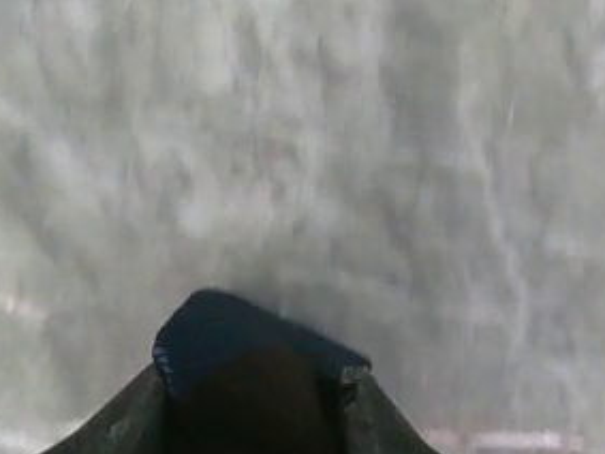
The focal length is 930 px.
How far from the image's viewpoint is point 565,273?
0.603ft

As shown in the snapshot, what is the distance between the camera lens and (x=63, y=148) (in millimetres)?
174

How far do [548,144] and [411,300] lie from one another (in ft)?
0.135

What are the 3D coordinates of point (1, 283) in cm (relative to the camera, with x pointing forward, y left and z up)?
(18.8, 6.1, -1.2)

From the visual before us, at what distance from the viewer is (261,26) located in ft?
0.532

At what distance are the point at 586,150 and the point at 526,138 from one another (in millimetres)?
12

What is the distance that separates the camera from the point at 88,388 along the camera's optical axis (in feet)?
0.657

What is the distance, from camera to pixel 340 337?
19.2 centimetres

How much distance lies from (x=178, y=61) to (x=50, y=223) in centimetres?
4.3

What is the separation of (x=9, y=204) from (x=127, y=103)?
3.2 cm

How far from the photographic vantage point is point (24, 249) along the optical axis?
18.4 cm

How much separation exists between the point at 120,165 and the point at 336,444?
0.075 metres

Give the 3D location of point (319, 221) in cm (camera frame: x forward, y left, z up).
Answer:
(18.0, -0.3, 0.1)

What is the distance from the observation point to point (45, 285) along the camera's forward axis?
0.617 feet

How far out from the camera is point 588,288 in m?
0.186

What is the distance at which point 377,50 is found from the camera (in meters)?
0.164

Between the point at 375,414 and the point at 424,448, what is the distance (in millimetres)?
14

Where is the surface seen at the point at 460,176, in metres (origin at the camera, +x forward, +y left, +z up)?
(0.175, -0.030, 0.009)
